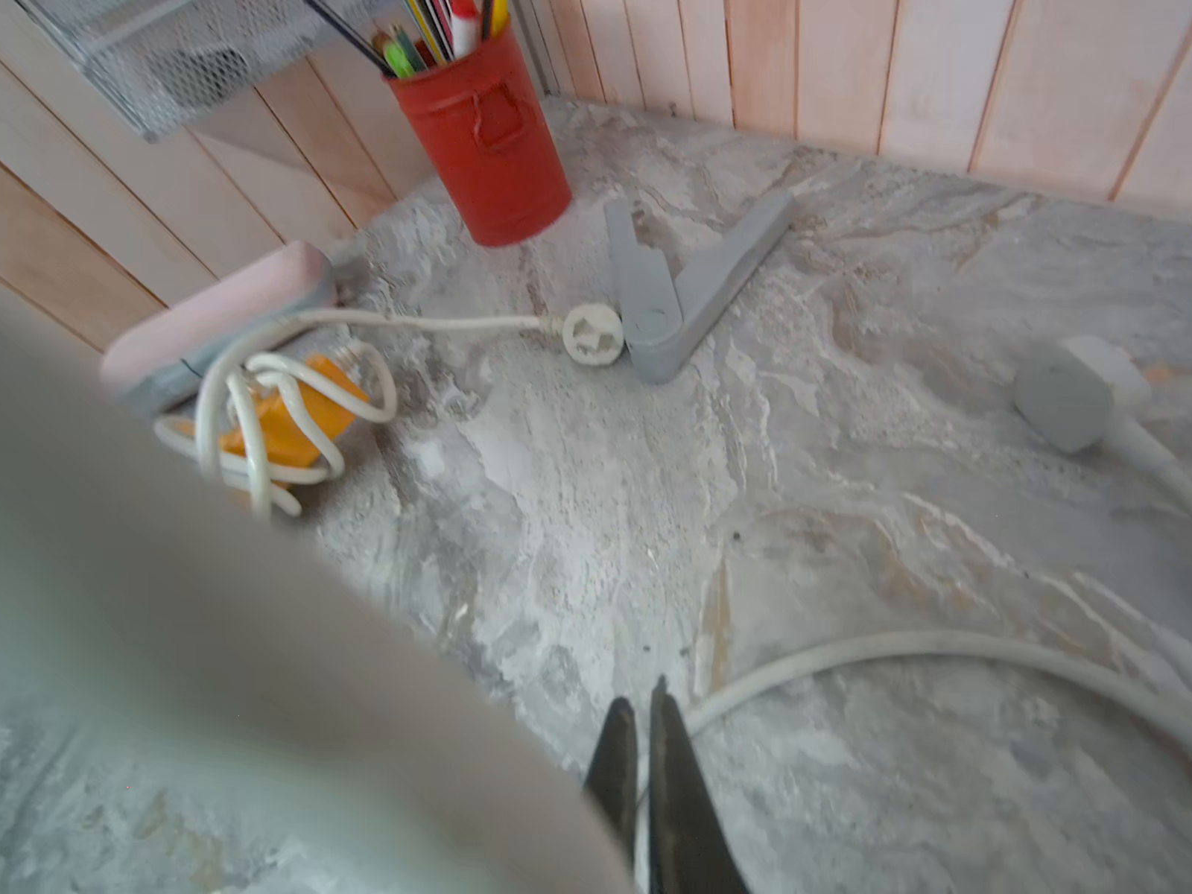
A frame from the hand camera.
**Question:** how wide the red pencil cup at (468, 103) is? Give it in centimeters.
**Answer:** 8.4 centimeters

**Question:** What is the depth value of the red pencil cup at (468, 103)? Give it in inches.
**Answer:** 12.9 inches

